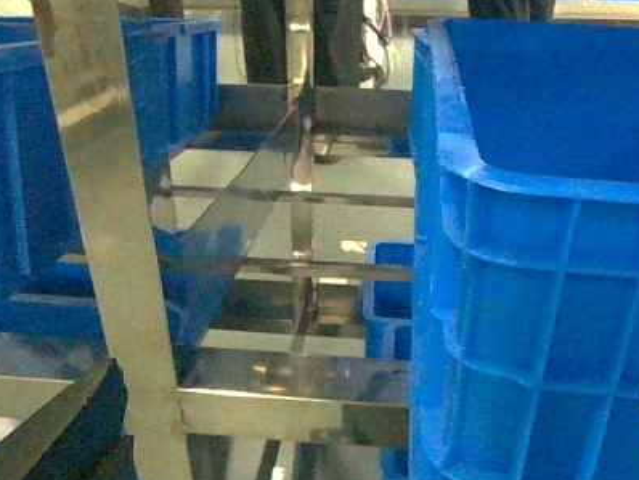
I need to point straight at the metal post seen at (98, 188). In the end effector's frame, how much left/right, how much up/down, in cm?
left by 12.7 cm, down by 7.9 cm
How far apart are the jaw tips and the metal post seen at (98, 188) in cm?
about 25.7 cm
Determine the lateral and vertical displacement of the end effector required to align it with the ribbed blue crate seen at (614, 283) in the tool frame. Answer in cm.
right by 8.4 cm, down by 6.0 cm
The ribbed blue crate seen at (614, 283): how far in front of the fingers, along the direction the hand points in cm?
about 10.3 cm
